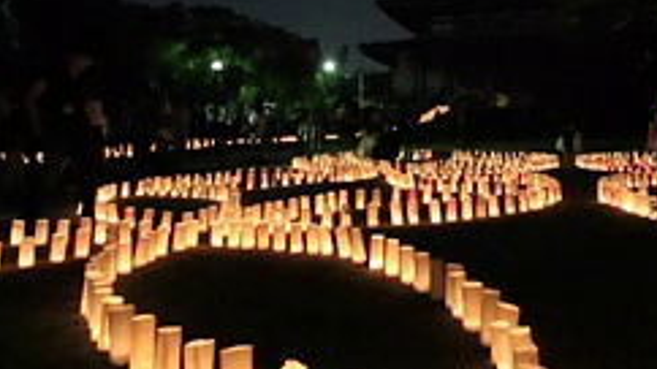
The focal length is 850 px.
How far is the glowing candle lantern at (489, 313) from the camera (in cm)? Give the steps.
Opposite edges: (493, 288), (484, 344)
True size ≈ 27.2 cm
Apparent size = sqrt((493 - 484)^2 + (344 - 288)^2) = 57 px
Depth = focal length * true size / apparent size = 850 * 27.2 / 57 = 405.6 cm
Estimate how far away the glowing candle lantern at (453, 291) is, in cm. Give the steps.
Opposite edges: (457, 263), (452, 317)
True size ≈ 29.4 cm
Apparent size = sqrt((457 - 452)^2 + (317 - 263)^2) = 54 px
Depth = focal length * true size / apparent size = 850 * 29.4 / 54 = 462.8 cm
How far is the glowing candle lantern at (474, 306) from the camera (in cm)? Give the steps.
Opposite edges: (474, 280), (470, 331)
True size ≈ 25.9 cm
Apparent size = sqrt((474 - 470)^2 + (331 - 280)^2) = 51 px
Depth = focal length * true size / apparent size = 850 * 25.9 / 51 = 431.7 cm
